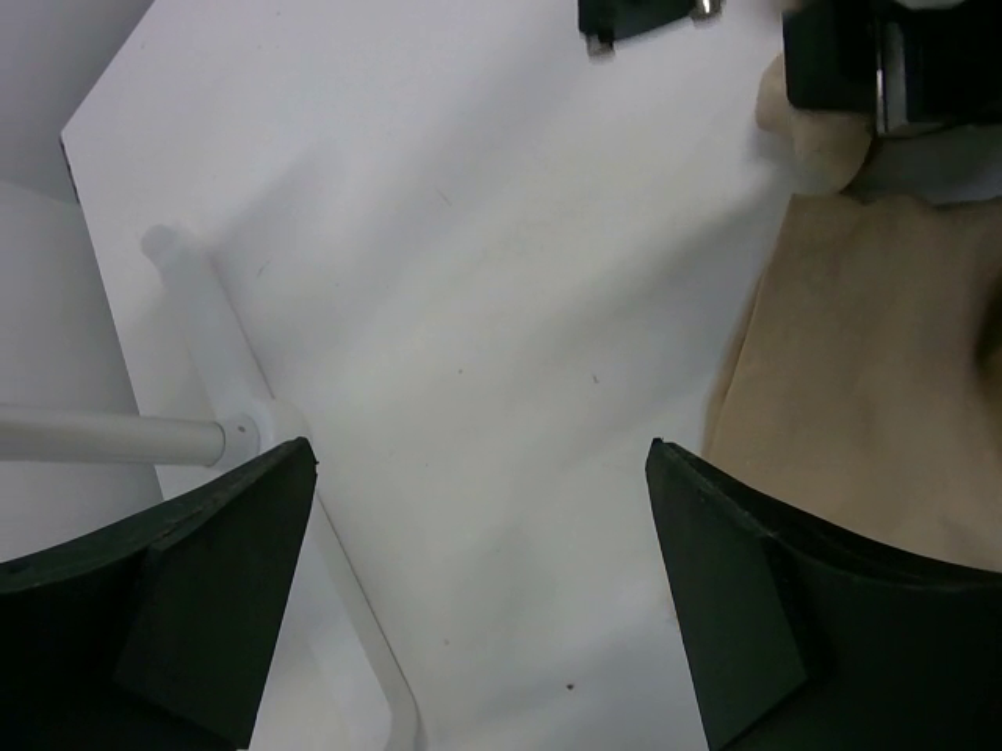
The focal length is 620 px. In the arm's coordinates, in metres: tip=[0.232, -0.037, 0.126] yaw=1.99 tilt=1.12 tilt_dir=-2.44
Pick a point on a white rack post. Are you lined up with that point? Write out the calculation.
White rack post: pixel (212, 335)
Spot straight below the gripper: (640, 463)
Gap right in the picture ≈ -0.263 m
Gap up in the picture ≈ 0.083 m
Picture right, in the arm's axes = (cos(yaw), sin(yaw)) = (cos(1.99), sin(1.99)) = (-0.407, 0.913)
Picture up, in the arm's axes = (-sin(yaw), cos(yaw)) = (-0.913, -0.407)
Move = gap right × picture right + gap up × picture up = -0.263 × (-0.407, 0.913) + 0.083 × (-0.913, -0.407) = (0.031, -0.274) m
New position = tip + move = (0.232, -0.037) + (0.031, -0.274) = (0.263, -0.311) m
Distance to move = √(0.031² + (-0.274)²) = 0.276 m
Lined up (within 0.02 m)? 0.276 ≥ 0.02, so no
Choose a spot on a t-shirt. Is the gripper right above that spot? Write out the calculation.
T-shirt: pixel (877, 377)
Spot straight below the gripper: (640, 463)
Gap right in the picture ≈ 0.089 m
Gap up in the picture ≈ 0.026 m
Picture right, in the arm's axes = (cos(yaw), sin(yaw)) = (cos(1.99), sin(1.99)) = (-0.407, 0.913)
Picture up, in the arm's axes = (-sin(yaw), cos(yaw)) = (-0.913, -0.407)
Move = gap right × picture right + gap up × picture up = 0.089 × (-0.407, 0.913) + 0.026 × (-0.913, -0.407) = (-0.060, 0.071) m
New position = tip + move = (0.232, -0.037) + (-0.060, 0.071) = (0.172, 0.034) m
Distance to move = √((-0.060)² + 0.071²) = 0.093 m
Lined up (within 0.02 m)? 0.093 ≥ 0.02, so no
